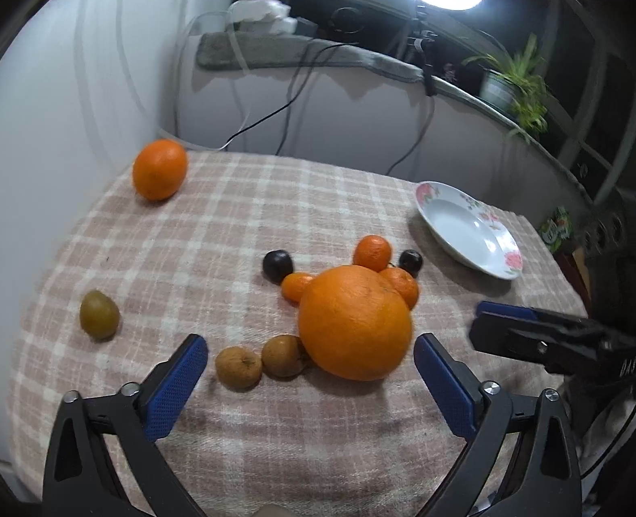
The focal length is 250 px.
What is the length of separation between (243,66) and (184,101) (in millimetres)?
141

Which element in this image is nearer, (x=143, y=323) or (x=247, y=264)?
(x=143, y=323)

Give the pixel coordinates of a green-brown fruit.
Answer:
[98,314]

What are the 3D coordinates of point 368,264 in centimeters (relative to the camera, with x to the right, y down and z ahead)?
(4.0, 0.5, 19.6)

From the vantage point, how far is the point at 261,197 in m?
0.26

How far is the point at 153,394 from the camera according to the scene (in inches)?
2.35

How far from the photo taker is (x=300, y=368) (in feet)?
0.45

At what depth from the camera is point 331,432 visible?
0.12 metres

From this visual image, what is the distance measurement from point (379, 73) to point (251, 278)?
43.4cm

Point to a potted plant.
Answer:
[515, 88]

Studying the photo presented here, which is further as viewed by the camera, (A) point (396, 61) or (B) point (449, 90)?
(B) point (449, 90)

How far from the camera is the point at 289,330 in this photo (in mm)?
164

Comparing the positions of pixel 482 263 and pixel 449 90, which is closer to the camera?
pixel 482 263

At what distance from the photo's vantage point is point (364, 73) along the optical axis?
0.37m

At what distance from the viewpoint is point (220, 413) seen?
11.5 cm

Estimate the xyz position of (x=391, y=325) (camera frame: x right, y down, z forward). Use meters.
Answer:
(0.036, 0.033, 0.115)

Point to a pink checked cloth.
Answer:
[243, 221]

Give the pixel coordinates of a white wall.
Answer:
(54, 136)

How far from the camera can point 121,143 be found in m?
0.24

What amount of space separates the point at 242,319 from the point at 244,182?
17.8 centimetres

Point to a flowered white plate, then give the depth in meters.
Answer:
(468, 230), 0.308 meters

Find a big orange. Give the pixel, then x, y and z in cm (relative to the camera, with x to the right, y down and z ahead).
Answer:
(354,321), at (1.7, 2.9, 11.2)

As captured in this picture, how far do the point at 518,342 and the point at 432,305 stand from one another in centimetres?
13.2
